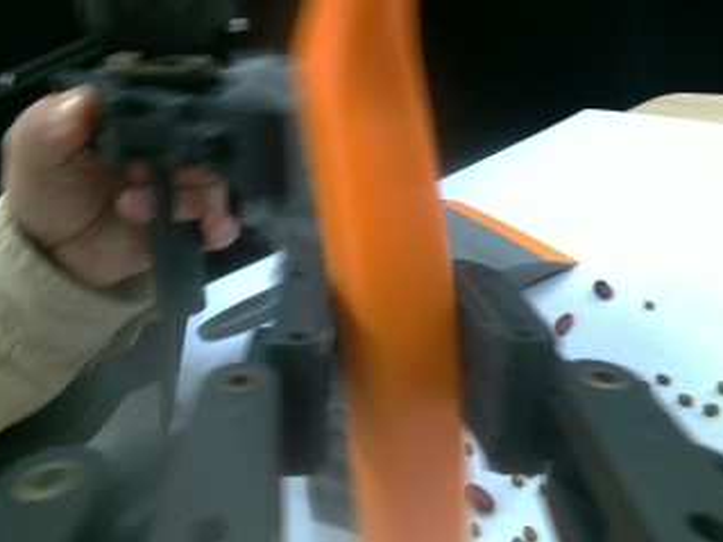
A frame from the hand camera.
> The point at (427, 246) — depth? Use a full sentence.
Relative to the camera, the point at (427, 246) sits at a depth of 8.7 centimetres.
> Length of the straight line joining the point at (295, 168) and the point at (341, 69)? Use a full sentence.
The vector from the point at (295, 168) to the point at (341, 69) has a length of 5.0 centimetres.
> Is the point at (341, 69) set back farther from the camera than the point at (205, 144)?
No.
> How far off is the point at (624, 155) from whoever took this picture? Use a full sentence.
Along the camera's viewing axis, the point at (624, 155) is 43.9 centimetres out.
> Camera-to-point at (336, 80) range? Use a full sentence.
From the viewpoint of this photo, the point at (336, 80) is 8.6 centimetres away.
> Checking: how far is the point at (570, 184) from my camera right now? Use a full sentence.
In camera coordinates, the point at (570, 184) has a depth of 42.9 centimetres.
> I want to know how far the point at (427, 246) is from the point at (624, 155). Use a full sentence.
The 3D distance between the point at (427, 246) and the point at (624, 155) comes to 42.5 centimetres.
